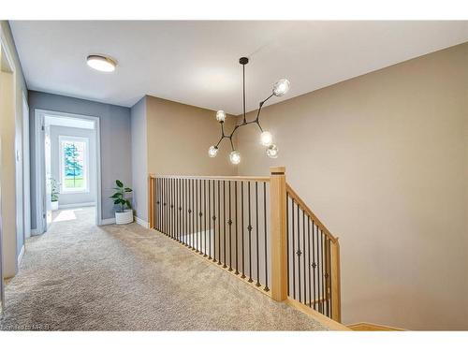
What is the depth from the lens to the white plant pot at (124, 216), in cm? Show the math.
Edges: (115, 216), (133, 216)
Real size across the line of sight ≈ 34.8 cm
Size in the image = 133 - 115 = 18 px
Focal length ≈ 210 px
Distance from the camera = focal length × real size / size in the image = 210 × 34.8 / 18 = 406.0 cm
